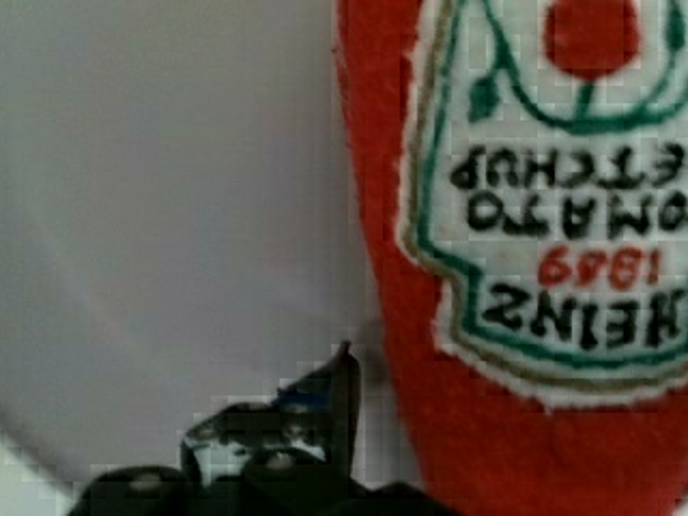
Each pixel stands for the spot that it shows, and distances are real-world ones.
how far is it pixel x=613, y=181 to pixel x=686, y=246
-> 1.8 cm
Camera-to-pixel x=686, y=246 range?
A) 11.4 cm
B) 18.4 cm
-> A
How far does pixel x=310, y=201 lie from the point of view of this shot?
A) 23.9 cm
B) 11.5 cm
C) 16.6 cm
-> C
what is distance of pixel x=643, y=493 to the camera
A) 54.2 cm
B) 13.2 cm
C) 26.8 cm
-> B
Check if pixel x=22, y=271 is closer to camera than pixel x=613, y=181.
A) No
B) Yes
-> A
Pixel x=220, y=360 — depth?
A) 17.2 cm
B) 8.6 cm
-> A
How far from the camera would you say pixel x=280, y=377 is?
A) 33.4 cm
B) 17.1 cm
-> B
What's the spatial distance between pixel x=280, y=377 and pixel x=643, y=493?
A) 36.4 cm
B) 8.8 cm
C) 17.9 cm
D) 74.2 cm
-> B
